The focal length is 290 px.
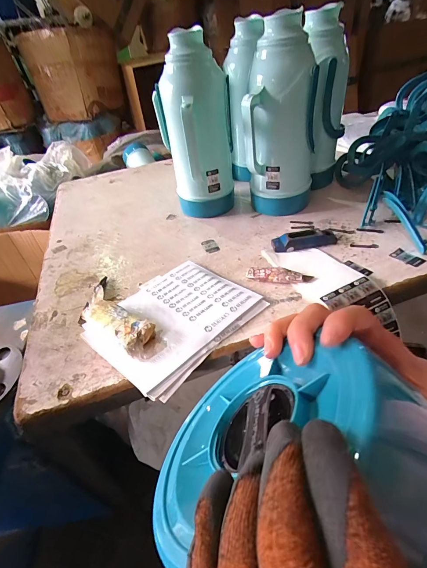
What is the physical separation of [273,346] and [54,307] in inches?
20.17

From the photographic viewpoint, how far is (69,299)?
588mm

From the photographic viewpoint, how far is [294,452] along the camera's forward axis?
109mm

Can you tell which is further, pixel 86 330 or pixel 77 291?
pixel 77 291

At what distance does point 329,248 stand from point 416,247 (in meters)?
0.161

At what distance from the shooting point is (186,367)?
1.383 ft

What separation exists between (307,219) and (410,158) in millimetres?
298

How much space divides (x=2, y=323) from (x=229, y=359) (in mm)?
469

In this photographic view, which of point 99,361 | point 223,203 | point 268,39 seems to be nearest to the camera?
point 99,361

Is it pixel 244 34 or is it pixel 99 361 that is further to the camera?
pixel 244 34

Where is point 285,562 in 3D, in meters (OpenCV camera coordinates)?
(0.020, 0.077, 0.080)

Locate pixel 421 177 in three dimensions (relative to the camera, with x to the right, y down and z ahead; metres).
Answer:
(0.600, -0.307, 0.845)

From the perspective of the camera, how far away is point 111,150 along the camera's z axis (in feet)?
6.498

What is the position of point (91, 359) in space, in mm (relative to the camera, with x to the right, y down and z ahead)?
(-192, 119, 459)

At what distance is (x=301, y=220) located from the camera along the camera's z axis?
2.404ft

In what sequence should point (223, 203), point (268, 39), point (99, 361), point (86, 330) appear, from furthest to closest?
1. point (223, 203)
2. point (268, 39)
3. point (86, 330)
4. point (99, 361)

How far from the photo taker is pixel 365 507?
86 mm

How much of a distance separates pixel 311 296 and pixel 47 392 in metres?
0.443

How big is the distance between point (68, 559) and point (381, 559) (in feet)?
3.242

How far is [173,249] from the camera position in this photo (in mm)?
706

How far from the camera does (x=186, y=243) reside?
0.717 metres

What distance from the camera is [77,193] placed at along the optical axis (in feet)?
3.463

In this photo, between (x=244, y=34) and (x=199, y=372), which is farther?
(x=244, y=34)
